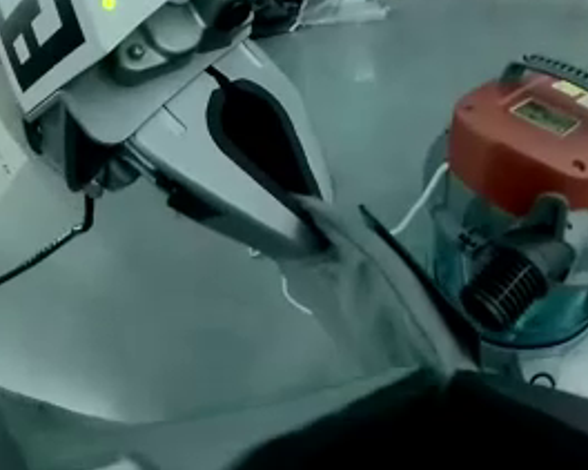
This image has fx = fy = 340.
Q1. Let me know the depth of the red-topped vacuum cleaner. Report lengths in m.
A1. 0.200m

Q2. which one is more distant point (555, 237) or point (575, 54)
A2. point (575, 54)

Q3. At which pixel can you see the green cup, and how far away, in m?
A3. no green cup visible

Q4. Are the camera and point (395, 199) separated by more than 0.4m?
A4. yes

